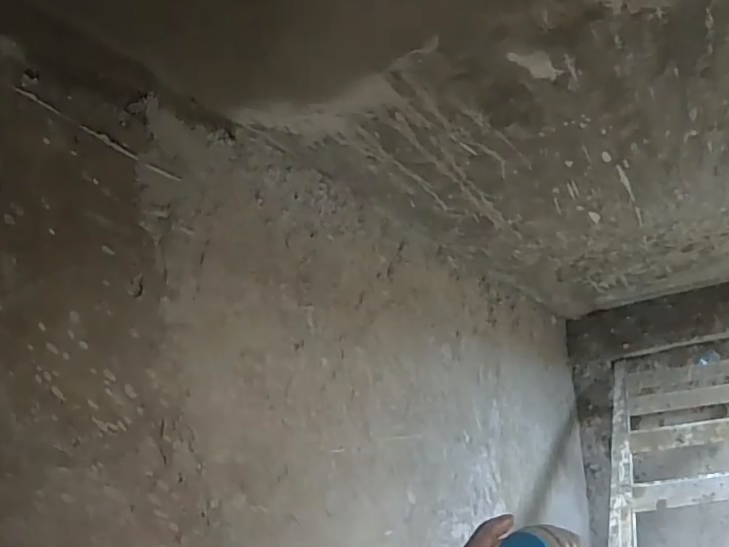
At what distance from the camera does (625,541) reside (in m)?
0.736

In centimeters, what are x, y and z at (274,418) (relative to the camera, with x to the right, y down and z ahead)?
(-9.9, 14.8, 62.9)

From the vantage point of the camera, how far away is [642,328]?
1985mm

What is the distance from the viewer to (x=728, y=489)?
32.93 inches

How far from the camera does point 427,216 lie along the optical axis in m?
0.990

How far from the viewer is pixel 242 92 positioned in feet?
1.941

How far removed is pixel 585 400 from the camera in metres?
2.006

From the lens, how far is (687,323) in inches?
74.51

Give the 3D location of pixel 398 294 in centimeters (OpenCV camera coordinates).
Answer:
(5.2, 3.2, 94.1)

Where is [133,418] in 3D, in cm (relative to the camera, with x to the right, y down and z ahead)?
(-19.2, 11.1, 46.3)

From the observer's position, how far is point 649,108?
67.6cm

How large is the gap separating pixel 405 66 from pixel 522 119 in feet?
0.637

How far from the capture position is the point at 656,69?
585 mm
